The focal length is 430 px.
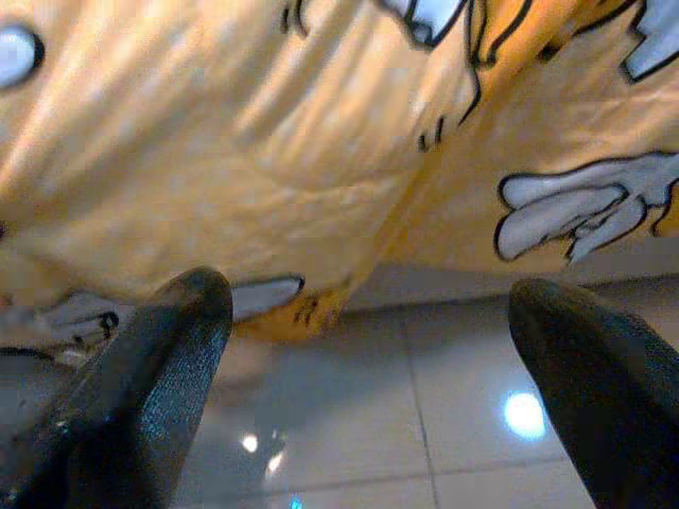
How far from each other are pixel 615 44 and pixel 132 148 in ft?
1.012

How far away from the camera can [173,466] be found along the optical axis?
72mm

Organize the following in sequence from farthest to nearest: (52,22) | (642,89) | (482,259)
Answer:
(482,259) > (642,89) > (52,22)

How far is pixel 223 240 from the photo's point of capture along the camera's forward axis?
31.2 centimetres

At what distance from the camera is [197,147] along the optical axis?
274 millimetres

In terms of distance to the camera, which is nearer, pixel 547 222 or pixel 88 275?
pixel 88 275

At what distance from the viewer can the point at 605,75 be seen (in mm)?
282

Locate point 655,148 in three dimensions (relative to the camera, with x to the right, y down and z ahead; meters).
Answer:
(0.233, -0.076, 0.313)

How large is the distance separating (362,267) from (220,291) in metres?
0.275

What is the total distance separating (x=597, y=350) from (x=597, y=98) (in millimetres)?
289

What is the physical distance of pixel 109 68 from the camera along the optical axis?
0.242 metres

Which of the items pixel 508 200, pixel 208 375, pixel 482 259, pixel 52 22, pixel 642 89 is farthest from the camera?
pixel 482 259

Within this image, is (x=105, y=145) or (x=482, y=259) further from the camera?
(x=482, y=259)

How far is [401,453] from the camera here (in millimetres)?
656

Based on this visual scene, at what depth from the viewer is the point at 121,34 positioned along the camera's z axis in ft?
0.787

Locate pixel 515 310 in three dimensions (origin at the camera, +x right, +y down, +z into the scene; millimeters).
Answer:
(42, 14, 101)

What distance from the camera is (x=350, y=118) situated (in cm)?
26.3

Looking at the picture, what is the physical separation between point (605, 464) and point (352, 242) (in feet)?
0.861

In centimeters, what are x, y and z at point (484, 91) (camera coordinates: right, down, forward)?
(8.9, -9.7, 25.9)

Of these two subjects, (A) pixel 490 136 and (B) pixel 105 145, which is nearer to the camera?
(B) pixel 105 145

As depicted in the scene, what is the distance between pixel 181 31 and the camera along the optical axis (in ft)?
0.784

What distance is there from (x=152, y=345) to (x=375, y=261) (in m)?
0.318

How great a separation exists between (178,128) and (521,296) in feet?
0.771
